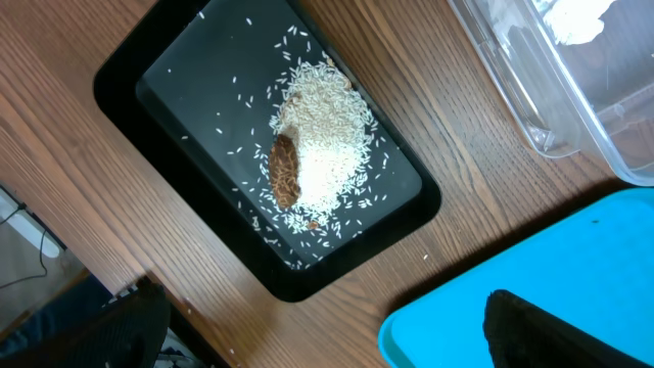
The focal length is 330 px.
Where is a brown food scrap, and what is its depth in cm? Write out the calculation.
Location: (282, 167)
Edge pixels: (281, 134), (286, 207)
Size in pixels = √((286 − 281)² + (207 − 134)²) = 73 px
Real size ≈ 6.7 cm
Distance from the camera = focal length × real size ÷ size in pixels = 330 × 6.7 ÷ 73 = 30.3 cm
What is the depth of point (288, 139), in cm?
29.9
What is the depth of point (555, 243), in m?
0.31
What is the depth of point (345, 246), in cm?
33.5
